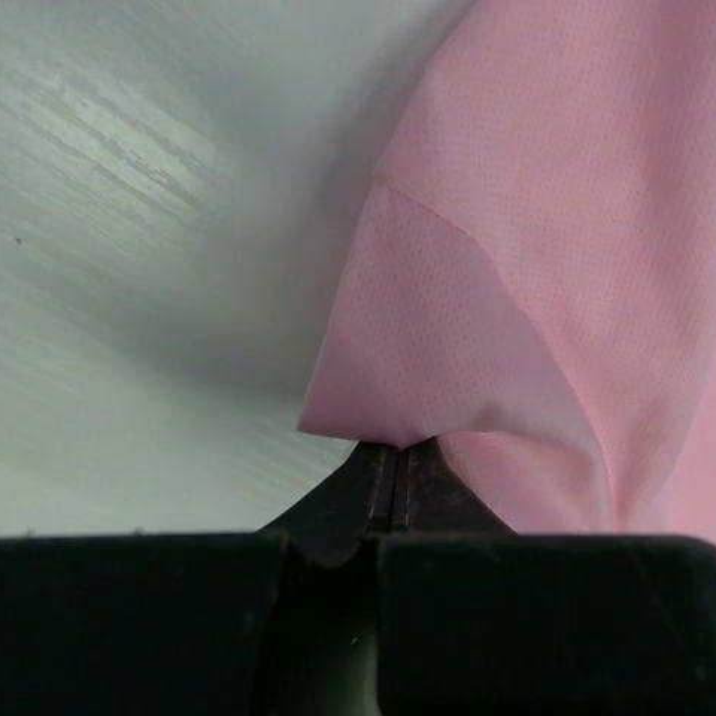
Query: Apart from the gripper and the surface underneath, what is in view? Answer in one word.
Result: Cloth
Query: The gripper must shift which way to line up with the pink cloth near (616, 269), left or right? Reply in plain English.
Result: I'm going with right.
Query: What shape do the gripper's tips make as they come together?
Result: They narrow to a blunt, tapered point.
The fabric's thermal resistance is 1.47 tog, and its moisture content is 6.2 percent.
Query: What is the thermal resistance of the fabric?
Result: The fabric's thermal resistance is 1.47 tog.
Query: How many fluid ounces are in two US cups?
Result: 16 fluid ounces
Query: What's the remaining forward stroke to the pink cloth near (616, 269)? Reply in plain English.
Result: Roughly 2.7 cm ahead of the tips.
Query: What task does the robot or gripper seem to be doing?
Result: Gripping or moving some fabric
